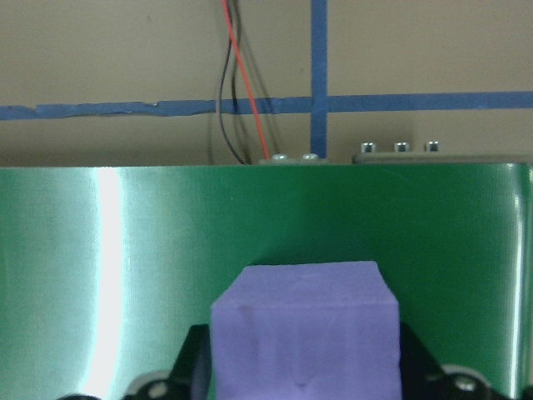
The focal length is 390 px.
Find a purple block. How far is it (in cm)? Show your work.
Pixel: (308, 331)
Endpoints: (211, 330), (398, 330)
Apparent size = 398 - 211 = 187 px
Actual size ≈ 6.5 cm
Distance = focal length · actual size / apparent size = 390 · 6.5 / 187 = 13.6 cm
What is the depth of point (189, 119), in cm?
25.2
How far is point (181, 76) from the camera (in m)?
0.25
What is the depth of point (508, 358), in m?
0.17
